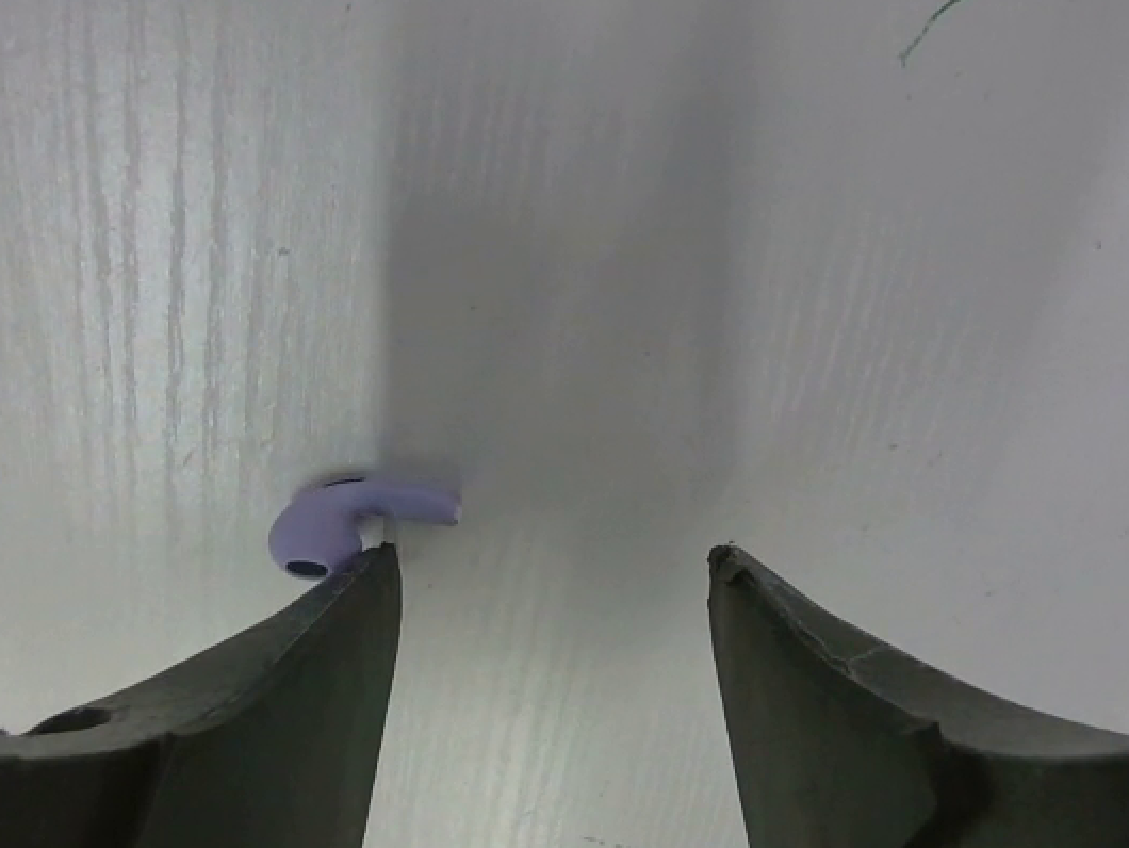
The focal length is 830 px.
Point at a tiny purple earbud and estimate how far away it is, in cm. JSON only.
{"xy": [316, 535], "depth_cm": 14.6}
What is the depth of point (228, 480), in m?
0.144
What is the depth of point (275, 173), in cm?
12.4
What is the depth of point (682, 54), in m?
0.123
